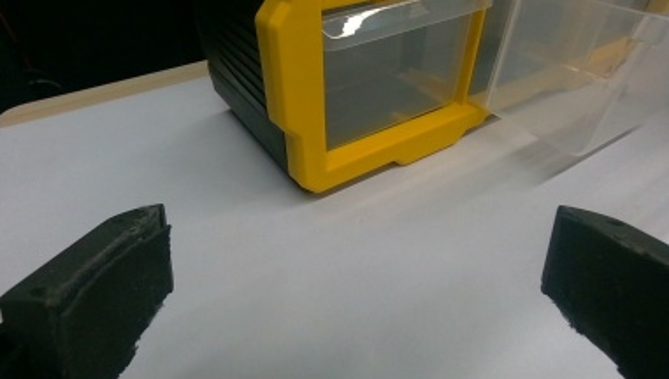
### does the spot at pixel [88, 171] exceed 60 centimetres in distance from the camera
nope

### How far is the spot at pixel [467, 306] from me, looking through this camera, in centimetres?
18.4

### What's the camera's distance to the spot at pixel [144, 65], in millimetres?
1145

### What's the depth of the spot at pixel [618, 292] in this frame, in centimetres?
7.1

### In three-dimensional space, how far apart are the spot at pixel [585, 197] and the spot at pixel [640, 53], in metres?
0.087

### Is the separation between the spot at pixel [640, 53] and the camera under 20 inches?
yep

